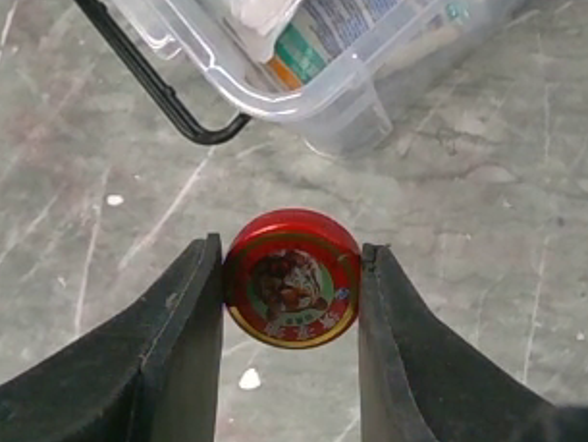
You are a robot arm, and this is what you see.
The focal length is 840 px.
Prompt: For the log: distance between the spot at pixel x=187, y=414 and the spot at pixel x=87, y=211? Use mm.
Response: Best guess: 318 millimetres.

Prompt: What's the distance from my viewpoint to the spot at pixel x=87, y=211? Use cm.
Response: It's about 40.8 centimetres away.

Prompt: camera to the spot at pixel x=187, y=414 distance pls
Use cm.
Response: That's 10.3 centimetres.

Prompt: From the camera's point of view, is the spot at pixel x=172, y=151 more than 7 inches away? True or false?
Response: True.

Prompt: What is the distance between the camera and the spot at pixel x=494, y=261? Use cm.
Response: I'd say 36.3 centimetres.

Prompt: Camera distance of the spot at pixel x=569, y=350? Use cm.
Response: The spot at pixel x=569, y=350 sits about 35.3 centimetres away.

